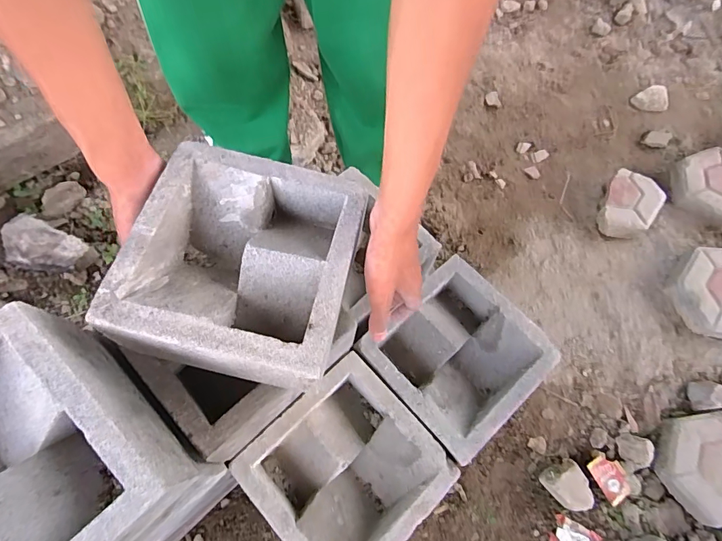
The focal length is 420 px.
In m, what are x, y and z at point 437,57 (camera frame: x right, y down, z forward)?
(0.056, -0.156, 0.309)

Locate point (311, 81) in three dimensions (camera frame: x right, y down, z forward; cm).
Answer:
(-13.4, -51.2, 114.7)

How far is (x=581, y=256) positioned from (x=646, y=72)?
2.029 feet

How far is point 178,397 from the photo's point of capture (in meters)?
0.414

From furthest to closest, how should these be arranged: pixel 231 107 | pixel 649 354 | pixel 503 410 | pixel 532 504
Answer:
pixel 649 354 > pixel 532 504 > pixel 231 107 > pixel 503 410

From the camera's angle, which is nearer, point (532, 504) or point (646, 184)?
point (532, 504)

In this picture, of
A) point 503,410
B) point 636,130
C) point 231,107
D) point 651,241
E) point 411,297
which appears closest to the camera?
point 411,297

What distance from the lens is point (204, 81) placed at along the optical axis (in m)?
0.596

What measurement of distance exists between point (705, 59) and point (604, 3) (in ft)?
1.083

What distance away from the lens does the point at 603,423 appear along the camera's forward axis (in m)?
0.878

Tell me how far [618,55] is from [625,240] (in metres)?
0.595

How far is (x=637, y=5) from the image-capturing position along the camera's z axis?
125.4 cm

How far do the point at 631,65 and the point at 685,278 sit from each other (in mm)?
654

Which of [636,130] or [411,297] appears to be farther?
[636,130]

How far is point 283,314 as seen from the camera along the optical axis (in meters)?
0.400

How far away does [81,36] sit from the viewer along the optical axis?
0.326m

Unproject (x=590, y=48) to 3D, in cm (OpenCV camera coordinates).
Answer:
(67.2, -65.1, 124.0)

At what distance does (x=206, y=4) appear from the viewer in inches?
19.76

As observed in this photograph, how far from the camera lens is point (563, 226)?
41.14 inches

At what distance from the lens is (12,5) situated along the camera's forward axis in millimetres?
292

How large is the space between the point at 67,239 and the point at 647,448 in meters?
1.248

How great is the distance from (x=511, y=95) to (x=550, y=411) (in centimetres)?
84.7

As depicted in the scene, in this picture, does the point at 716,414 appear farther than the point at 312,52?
No
